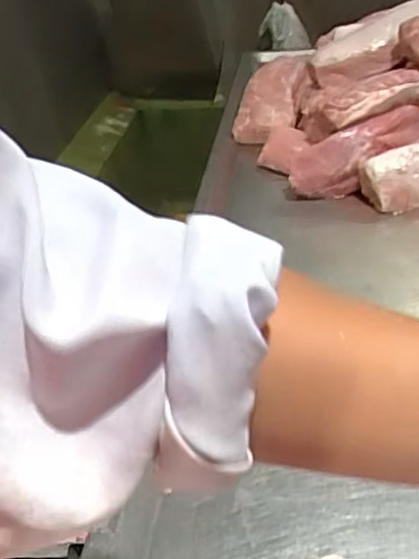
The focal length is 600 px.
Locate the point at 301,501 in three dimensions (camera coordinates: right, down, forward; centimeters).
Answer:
(8.9, 21.6, 56.2)

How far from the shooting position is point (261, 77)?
145.5cm

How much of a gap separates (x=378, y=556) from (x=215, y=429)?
0.368 metres

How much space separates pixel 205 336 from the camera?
0.721 ft

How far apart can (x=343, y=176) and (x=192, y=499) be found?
2.170 ft

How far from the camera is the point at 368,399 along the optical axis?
0.231 meters

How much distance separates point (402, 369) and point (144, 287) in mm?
107

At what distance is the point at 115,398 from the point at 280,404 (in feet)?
0.224

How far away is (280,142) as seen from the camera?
120.6 centimetres

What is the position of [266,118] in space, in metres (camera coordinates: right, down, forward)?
(0.123, -0.334, 1.299)

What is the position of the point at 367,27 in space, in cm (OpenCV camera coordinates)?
(32.7, -51.0, 125.4)

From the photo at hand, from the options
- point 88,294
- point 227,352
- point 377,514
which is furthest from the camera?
point 377,514

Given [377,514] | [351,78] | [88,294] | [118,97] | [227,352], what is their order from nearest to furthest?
[227,352] → [88,294] → [377,514] → [351,78] → [118,97]

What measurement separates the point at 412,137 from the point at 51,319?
0.988 metres

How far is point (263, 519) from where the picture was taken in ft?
1.806

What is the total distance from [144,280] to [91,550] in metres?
0.381

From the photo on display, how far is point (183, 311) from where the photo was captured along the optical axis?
0.224 metres

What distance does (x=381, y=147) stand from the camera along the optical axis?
3.460 ft

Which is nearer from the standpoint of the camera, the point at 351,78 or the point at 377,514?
the point at 377,514

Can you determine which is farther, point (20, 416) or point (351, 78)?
point (351, 78)

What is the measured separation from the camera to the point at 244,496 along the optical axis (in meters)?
0.571

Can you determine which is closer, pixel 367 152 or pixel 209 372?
pixel 209 372

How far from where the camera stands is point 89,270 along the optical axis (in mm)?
246
